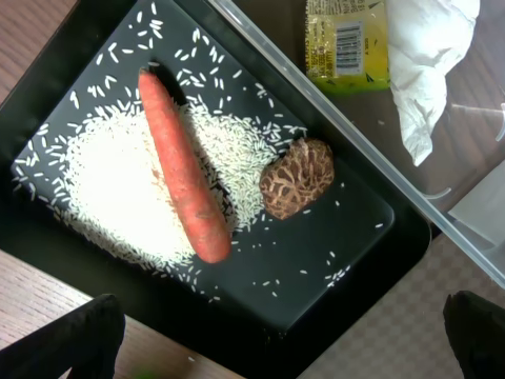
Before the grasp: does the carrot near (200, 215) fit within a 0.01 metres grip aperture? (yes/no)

No.

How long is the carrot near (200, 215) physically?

Maybe 13.2 centimetres.

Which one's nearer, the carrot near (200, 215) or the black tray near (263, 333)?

The carrot sits closer.

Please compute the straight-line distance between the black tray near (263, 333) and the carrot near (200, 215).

They're about 14.3 centimetres apart.

